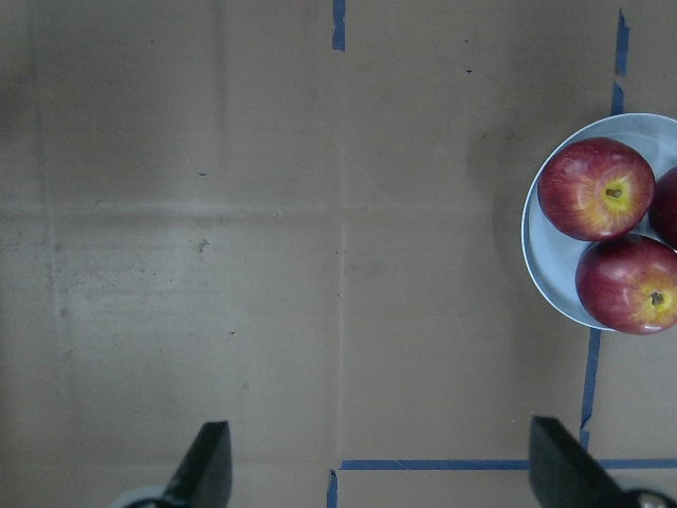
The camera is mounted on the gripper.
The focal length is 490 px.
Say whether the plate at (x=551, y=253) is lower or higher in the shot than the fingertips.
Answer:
higher
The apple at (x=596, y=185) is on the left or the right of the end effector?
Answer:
right
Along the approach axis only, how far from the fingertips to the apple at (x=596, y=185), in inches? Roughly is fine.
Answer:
8in
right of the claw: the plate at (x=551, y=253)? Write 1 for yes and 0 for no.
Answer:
1
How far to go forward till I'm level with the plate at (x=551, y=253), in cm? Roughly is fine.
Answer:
26cm
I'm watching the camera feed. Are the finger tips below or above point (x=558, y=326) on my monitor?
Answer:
below
